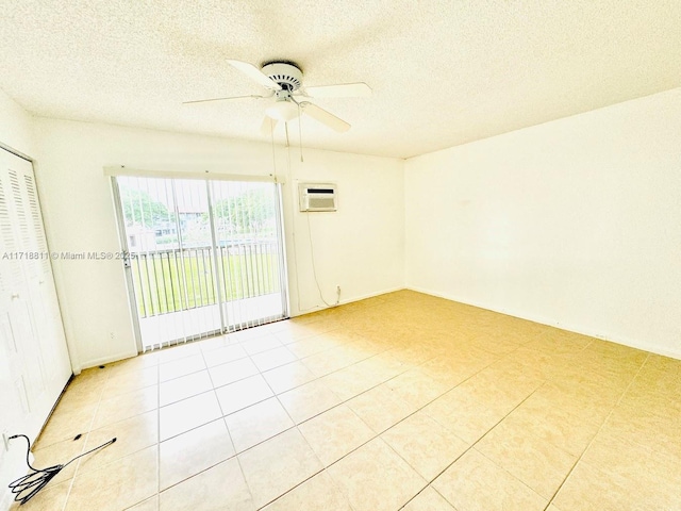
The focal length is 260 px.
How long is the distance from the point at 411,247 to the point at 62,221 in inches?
184

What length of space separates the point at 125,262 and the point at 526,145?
4775mm

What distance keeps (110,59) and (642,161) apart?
433cm

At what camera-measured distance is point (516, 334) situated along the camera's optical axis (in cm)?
302

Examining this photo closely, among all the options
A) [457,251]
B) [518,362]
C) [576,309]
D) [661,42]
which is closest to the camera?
[661,42]

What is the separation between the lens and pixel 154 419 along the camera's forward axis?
6.36ft

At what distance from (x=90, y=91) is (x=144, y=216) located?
1.21 m

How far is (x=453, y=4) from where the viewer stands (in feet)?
4.27

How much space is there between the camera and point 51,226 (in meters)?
2.42

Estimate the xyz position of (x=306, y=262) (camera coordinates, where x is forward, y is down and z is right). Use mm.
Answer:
(3912, 102, -495)

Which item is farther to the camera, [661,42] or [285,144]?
[285,144]

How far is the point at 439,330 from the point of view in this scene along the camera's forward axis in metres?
3.22

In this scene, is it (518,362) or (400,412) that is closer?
(400,412)

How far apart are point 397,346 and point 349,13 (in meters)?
2.74

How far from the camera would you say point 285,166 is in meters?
3.63

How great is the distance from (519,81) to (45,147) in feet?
13.4

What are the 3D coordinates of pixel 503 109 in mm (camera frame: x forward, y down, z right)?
(2613, -1444, 1612)

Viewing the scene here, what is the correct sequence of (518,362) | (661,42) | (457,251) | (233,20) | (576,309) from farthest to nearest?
(457,251) → (576,309) → (518,362) → (661,42) → (233,20)

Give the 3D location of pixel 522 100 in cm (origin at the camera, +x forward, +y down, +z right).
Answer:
(243, -142, 167)

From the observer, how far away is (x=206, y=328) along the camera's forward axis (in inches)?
129

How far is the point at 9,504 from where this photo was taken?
1357 millimetres

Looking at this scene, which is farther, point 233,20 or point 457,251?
point 457,251

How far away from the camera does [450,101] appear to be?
2396 mm
